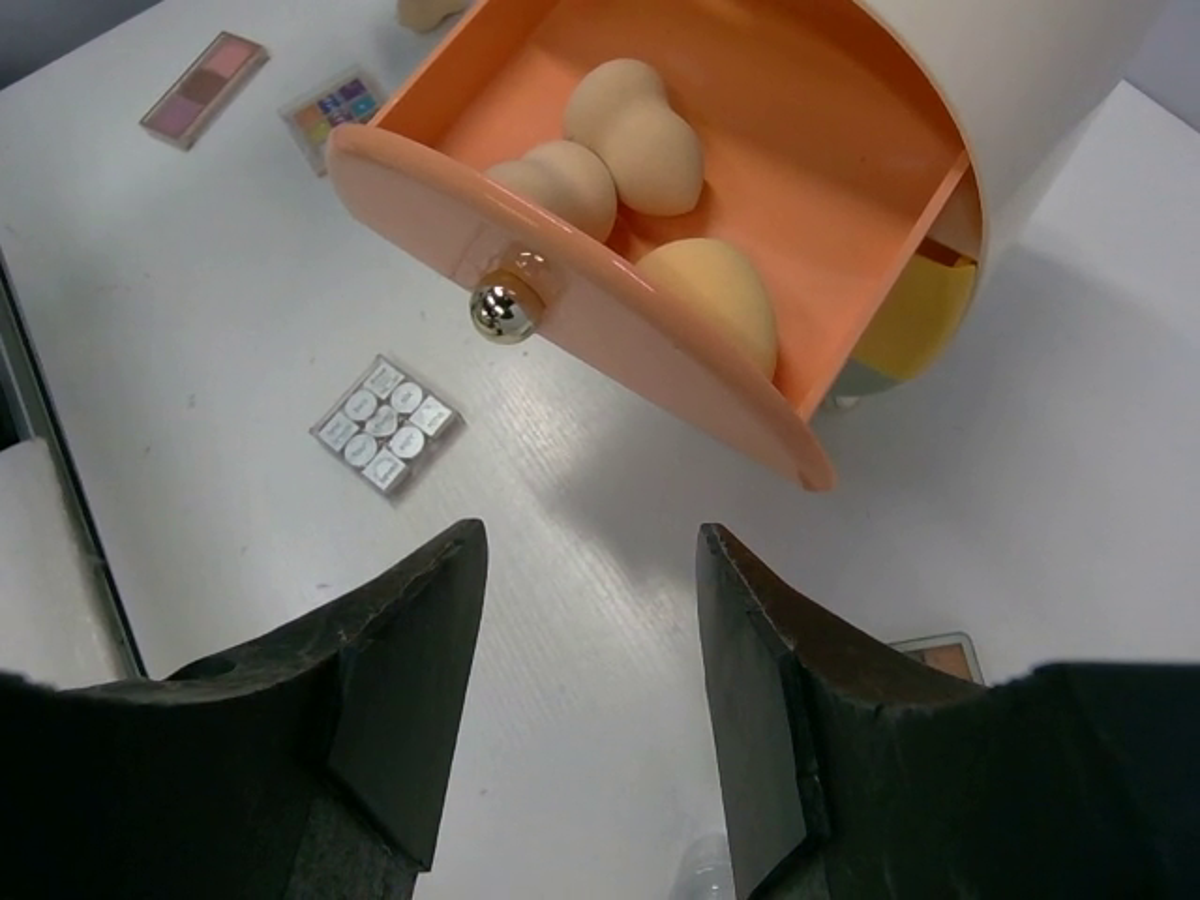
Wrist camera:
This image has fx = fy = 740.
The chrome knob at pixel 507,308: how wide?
about 21 millimetres
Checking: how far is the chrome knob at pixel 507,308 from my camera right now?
about 222 millimetres
